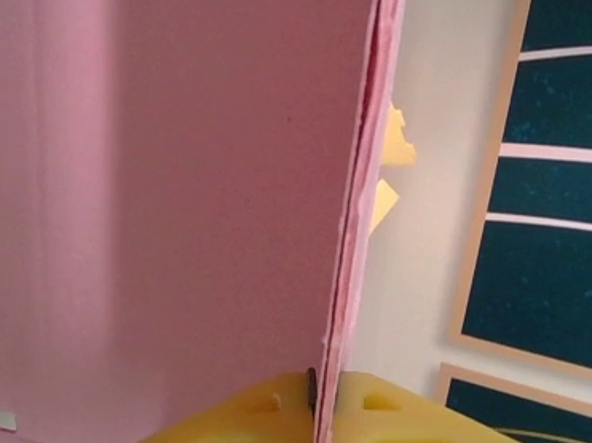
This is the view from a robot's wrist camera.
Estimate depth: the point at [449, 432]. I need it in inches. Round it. 3 in
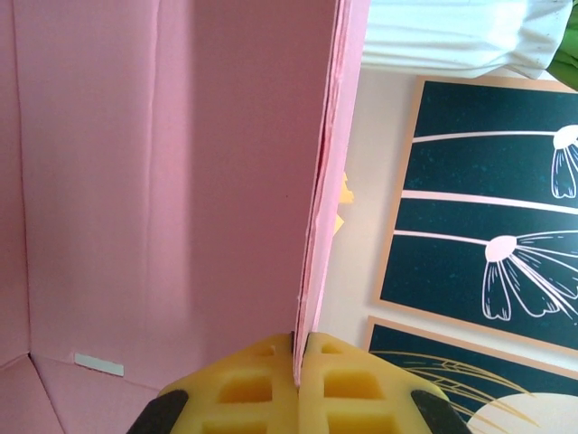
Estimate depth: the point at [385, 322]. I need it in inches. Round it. 21 in
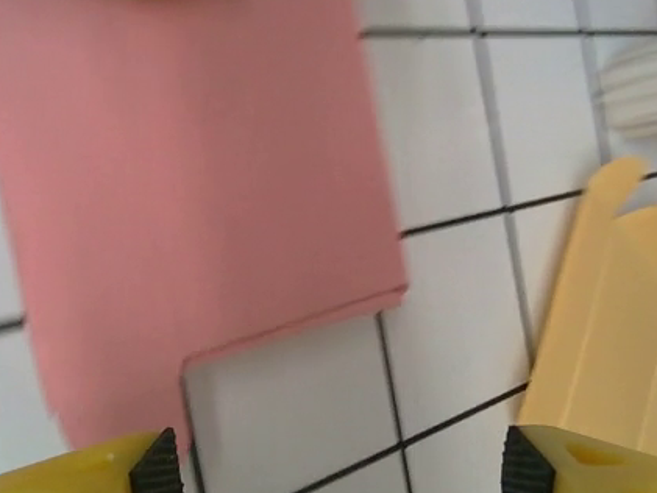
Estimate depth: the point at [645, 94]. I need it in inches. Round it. 15 in
